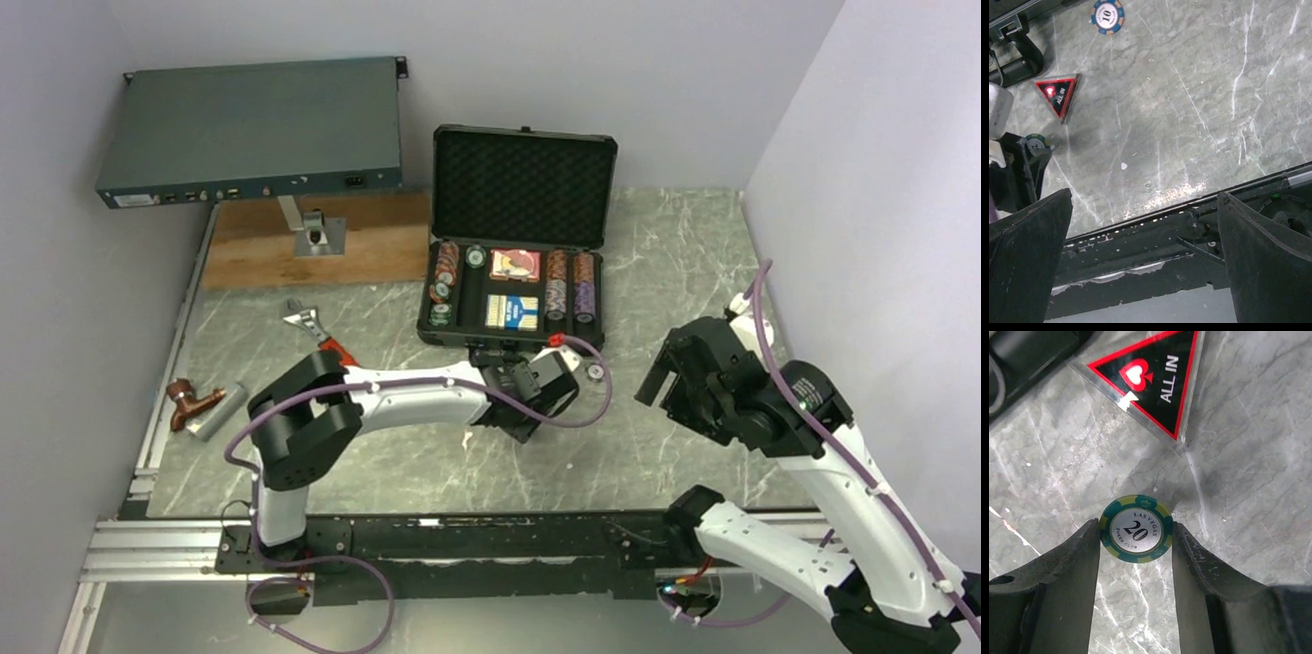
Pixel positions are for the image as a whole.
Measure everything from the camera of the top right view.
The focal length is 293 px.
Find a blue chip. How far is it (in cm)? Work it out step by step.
Pixel: (1107, 15)
Edges: (1090, 17), (1124, 17)
Size in the image = 1124 - 1090 = 34 px
Actual size ≈ 4.1 cm
Depth = focal length * actual size / size in the image = 293 * 4.1 / 34 = 35.3 cm
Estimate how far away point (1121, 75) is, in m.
0.355
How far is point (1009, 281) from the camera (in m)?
0.088
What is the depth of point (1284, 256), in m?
0.071
